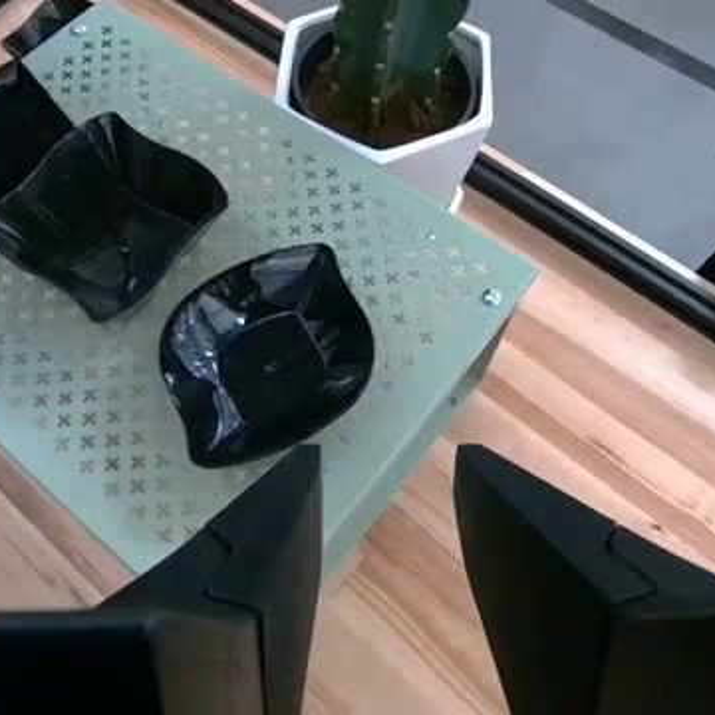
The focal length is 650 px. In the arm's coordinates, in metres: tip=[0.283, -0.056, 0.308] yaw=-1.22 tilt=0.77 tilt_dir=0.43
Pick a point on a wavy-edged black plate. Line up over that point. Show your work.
Wavy-edged black plate: at (269, 348)
Spot straight below the gripper: (391, 591)
Offset right in the image ≈ -0.049 m
Offset up in the image ≈ 0.086 m
Image right, in the arm's axes = (cos(yaw), sin(yaw)) = (cos(-1.22), sin(-1.22)) = (0.344, -0.939)
Image up, in the arm's axes = (-sin(yaw), cos(yaw)) = (0.939, 0.344)
Move = offset right * image right + offset up * image up = -0.049 * (0.344, -0.939) + 0.086 * (0.939, 0.344) = (0.064, 0.076) m
Target = tip + move = (0.283, -0.056) + (0.064, 0.076) = (0.347, 0.020) m
Distance to move = sqrt(0.064^2 + 0.076^2) = 0.099 m
Lined up before moving (within 0.02 m)? 0.099 >= 0.02, so no
